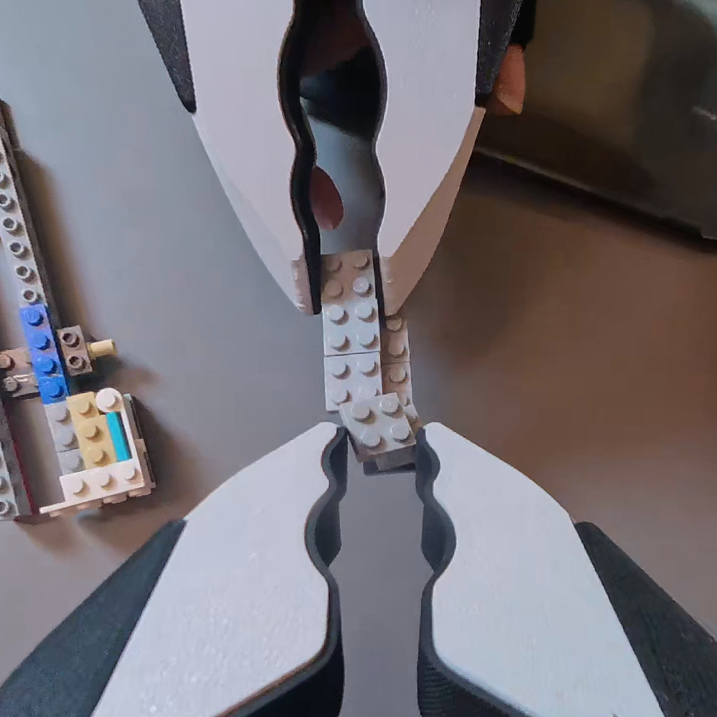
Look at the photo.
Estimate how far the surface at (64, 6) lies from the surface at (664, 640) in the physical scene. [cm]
roughly 27.4 centimetres
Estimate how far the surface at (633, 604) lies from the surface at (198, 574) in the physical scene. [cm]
roughly 6.5 centimetres
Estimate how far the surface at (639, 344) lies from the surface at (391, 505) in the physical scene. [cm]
roughly 12.9 centimetres
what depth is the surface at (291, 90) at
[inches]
I'd estimate 6.0 inches.
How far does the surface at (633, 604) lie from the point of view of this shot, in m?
It's about 0.072 metres away.
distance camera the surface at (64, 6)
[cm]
Around 23.5 centimetres.
